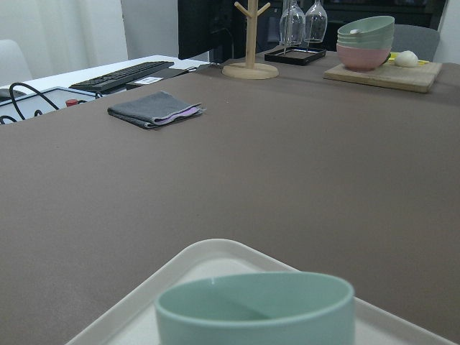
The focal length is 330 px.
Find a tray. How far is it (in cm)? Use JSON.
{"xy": [128, 323], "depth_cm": 22.0}
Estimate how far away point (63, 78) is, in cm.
118.6
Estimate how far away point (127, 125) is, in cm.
54.1
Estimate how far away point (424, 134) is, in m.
0.527
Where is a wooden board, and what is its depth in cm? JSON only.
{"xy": [417, 79], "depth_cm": 77.6}
